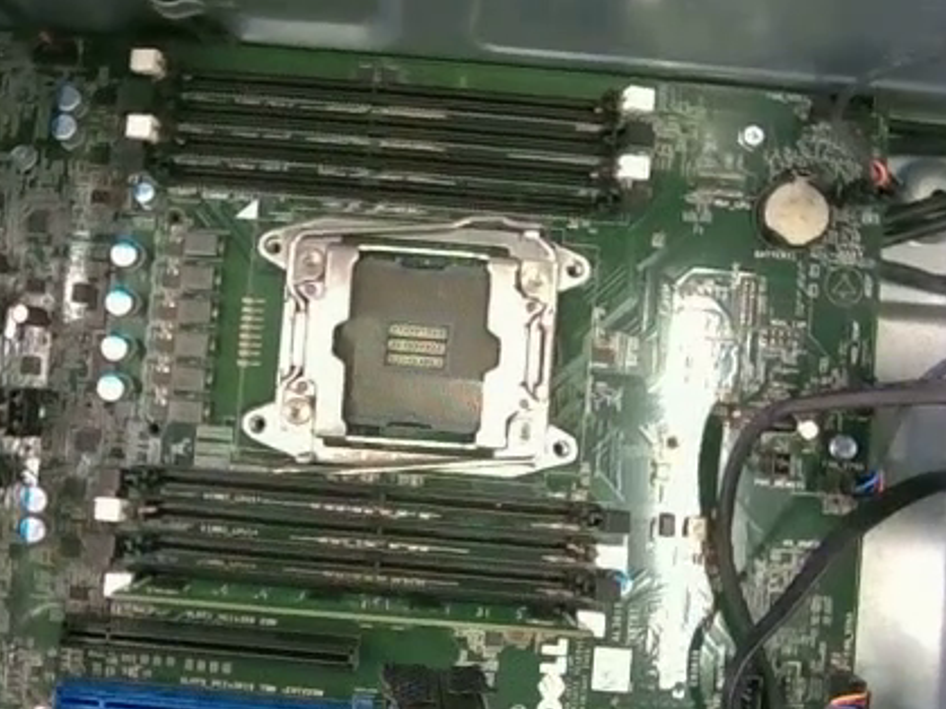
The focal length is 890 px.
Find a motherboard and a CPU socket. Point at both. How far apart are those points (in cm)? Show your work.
Motherboard: pixel (346, 351), depth ≈ 27.7 cm
CPU socket: pixel (418, 335), depth ≈ 27.7 cm
Gap in the image plane ≈ 2.3 cm
Depth gap = 27.7 − 27.7 = 0.0 cm
Distance = √(gap in the image plane² + depth gap²) = √(2.3² + 0.0²) = 2.3 cm
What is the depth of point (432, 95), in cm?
27.9
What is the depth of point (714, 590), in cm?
27.4
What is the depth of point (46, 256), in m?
0.283
